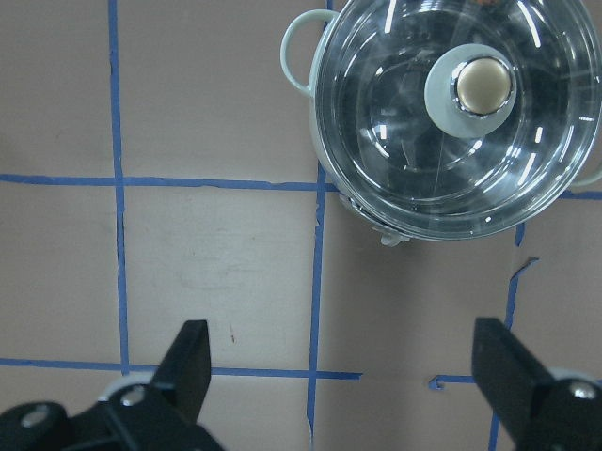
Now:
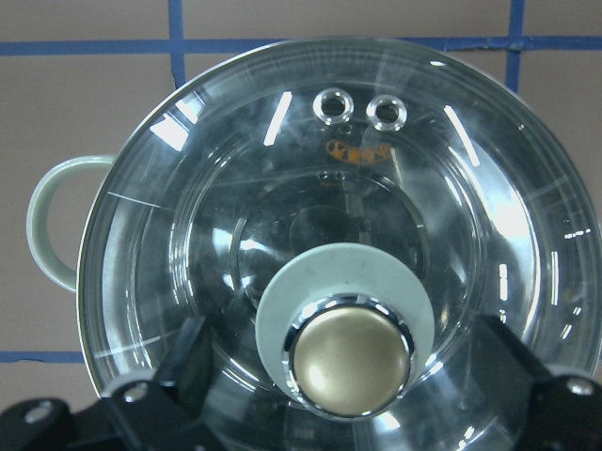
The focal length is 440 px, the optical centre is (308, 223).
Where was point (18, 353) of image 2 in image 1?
[202, 179]
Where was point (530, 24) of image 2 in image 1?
out of view
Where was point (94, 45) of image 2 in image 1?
out of view
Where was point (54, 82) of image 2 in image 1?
out of view
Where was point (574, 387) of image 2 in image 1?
on the gripper
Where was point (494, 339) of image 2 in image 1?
on the gripper
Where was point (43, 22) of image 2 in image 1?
out of view
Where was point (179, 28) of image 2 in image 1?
out of view
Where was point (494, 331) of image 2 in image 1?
on the gripper
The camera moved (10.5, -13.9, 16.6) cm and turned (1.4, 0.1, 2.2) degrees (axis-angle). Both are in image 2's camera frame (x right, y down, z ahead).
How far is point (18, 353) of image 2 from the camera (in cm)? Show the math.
Same point in image 1: (202, 179)
Lens distortion: small
Corrected for the turn = (202, 179) rotated by (-1.4, -0.1, -2.2) degrees = (200, 194)
Shift in x = 200 − 18 = 182 px
Pixels from centre = 200 − 308 = -108 px
Depth = (focal length × move right − pixels from centre × move ahead) ÷ shift = (440 × 10.5 − (-108) × 16.6) ÷ 182 = (4620 − (-1792.8)) ÷ 182 = 6412.8 ÷ 182 = 35.2 cm
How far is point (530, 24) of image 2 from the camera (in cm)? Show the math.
Same point in image 1: out of view, so can't triangulate
Depth by eye ≈ 31.3 cm
